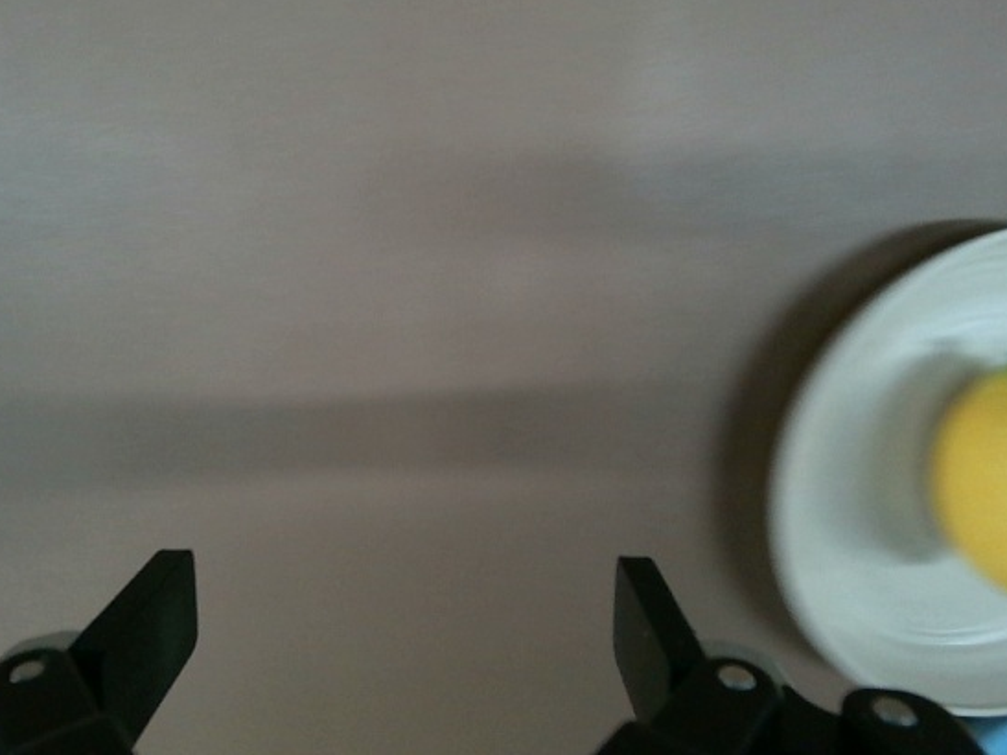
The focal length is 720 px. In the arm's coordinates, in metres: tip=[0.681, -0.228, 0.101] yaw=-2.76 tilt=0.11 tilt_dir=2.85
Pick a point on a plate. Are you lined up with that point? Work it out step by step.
Plate: at (880, 593)
Going straight down, the gripper lands at: (398, 443)
Error right in the picture: about 0.190 m
Error up in the picture: about -0.067 m
Picture right, in the arm's axes = (cos(yaw), sin(yaw)) = (cos(-2.76), sin(-2.76)) = (-0.928, -0.372)
Picture up, in the arm's axes = (-sin(yaw), cos(yaw)) = (0.372, -0.928)
Move = error right * picture right + error up * picture up = 0.190 * (-0.928, -0.372) + (-0.067) * (0.372, -0.928) = (-0.201, -0.009) m
New position = tip + move = (0.681, -0.228) + (-0.201, -0.009) = (0.480, -0.237) m
Length of the move = sqrt((-0.201)^2 + (-0.009)^2) = 0.201 m
Lined up (within 0.02 m)? 0.201 >= 0.02, so no
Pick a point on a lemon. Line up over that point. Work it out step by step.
Lemon: at (983, 450)
Going straight down, the gripper lands at: (398, 443)
Error right in the picture: about 0.202 m
Error up in the picture: about 0.001 m
Picture right, in the arm's axes = (cos(yaw), sin(yaw)) = (cos(-2.76), sin(-2.76)) = (-0.928, -0.372)
Picture up, in the arm's axes = (-sin(yaw), cos(yaw)) = (0.372, -0.928)
Move = error right * picture right + error up * picture up = 0.202 * (-0.928, -0.372) + 0.001 * (0.372, -0.928) = (-0.187, -0.076) m
New position = tip + move = (0.681, -0.228) + (-0.187, -0.076) = (0.494, -0.304) m
Length of the move = sqrt((-0.187)^2 + (-0.076)^2) = 0.202 m
Lined up before the move (within 0.02 m)? 0.202 >= 0.02, so no
